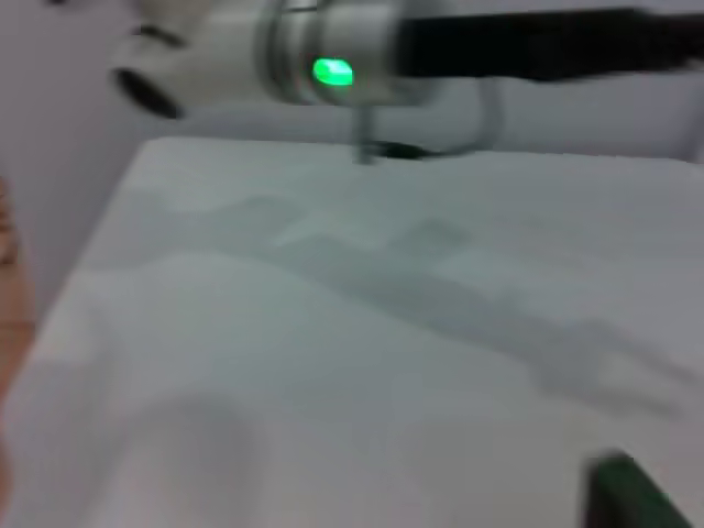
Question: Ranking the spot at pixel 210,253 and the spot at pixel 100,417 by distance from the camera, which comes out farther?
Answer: The spot at pixel 210,253.

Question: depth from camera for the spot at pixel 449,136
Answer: ~70.8 centimetres.

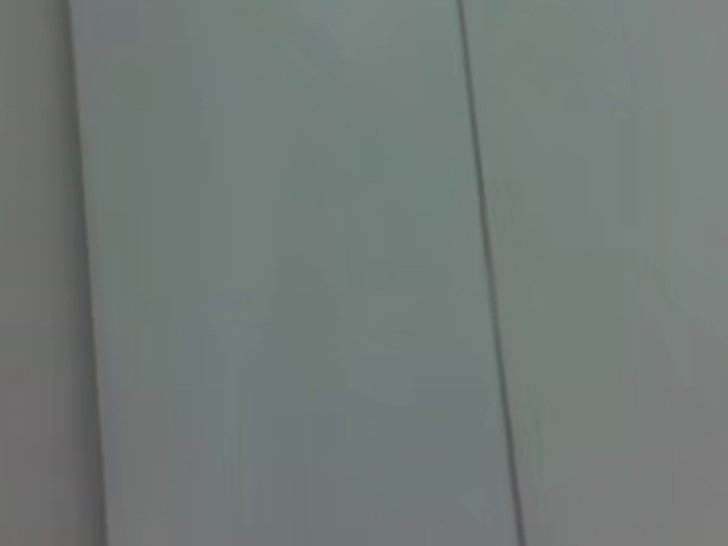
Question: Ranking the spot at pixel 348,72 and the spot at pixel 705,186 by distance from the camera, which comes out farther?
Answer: The spot at pixel 348,72.

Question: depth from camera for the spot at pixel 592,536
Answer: ~54.2 centimetres.

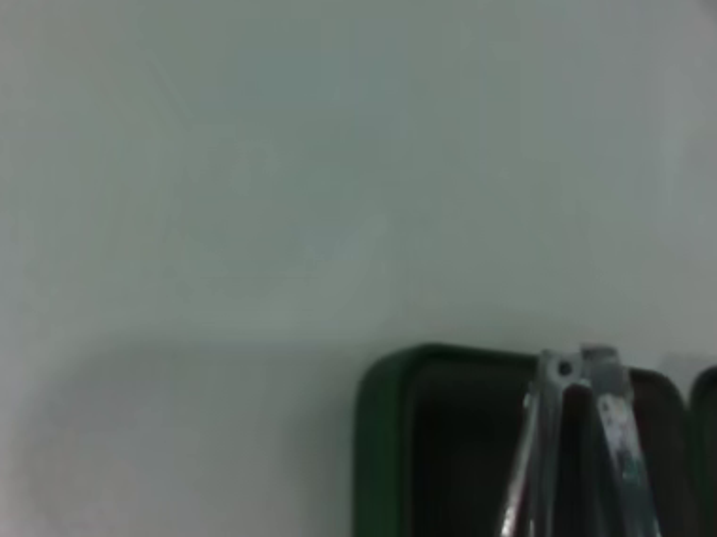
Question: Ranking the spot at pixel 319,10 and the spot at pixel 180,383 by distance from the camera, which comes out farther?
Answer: The spot at pixel 319,10.

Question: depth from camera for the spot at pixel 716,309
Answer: ~25.3 centimetres.

